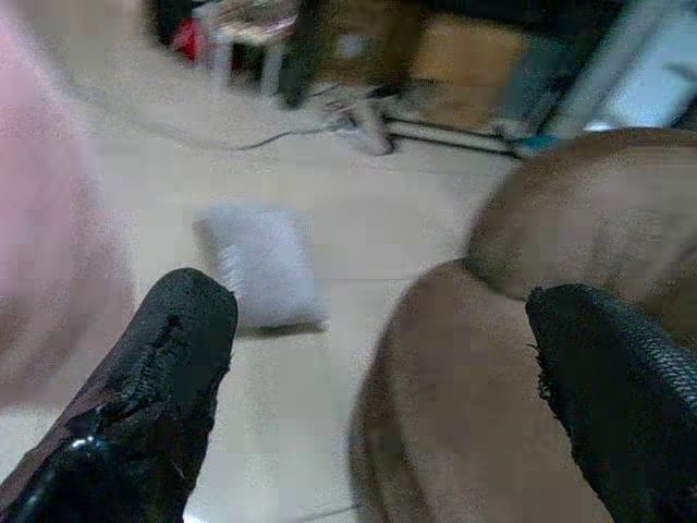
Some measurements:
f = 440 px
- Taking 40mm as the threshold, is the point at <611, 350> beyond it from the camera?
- yes
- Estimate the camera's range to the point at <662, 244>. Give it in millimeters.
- approximately 733mm
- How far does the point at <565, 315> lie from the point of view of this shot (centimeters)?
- approximately 8.8cm
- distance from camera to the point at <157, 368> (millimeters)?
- approximately 66mm
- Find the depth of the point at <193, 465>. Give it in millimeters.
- approximately 70mm
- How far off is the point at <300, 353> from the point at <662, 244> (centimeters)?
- approximately 74.0cm
